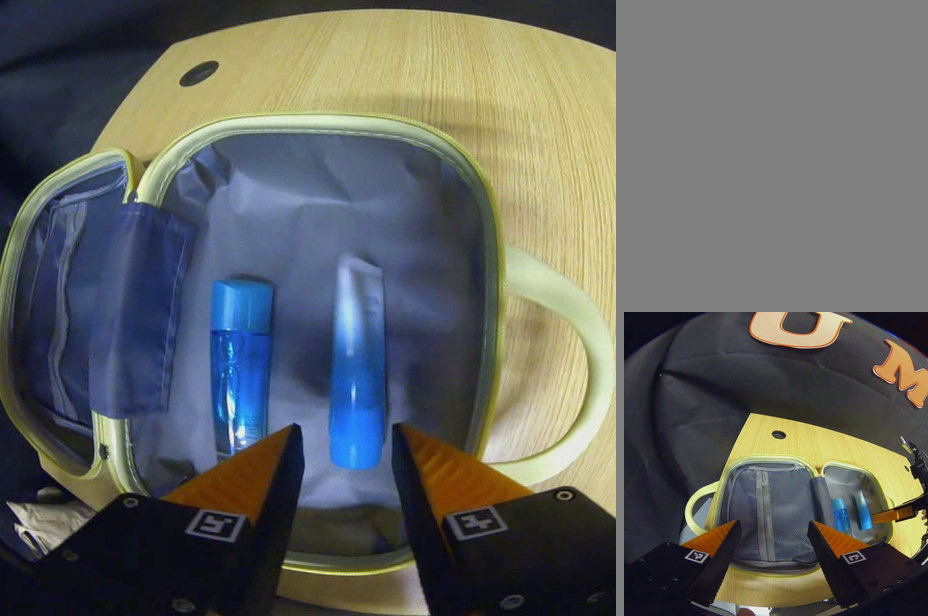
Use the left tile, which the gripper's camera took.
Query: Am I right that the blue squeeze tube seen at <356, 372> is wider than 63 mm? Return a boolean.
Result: False
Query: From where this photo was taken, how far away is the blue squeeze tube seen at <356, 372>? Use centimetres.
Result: Approx. 17.7 cm
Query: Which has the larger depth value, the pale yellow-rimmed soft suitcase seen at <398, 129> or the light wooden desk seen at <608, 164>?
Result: The light wooden desk
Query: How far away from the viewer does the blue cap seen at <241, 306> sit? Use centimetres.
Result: Approx. 20.4 cm
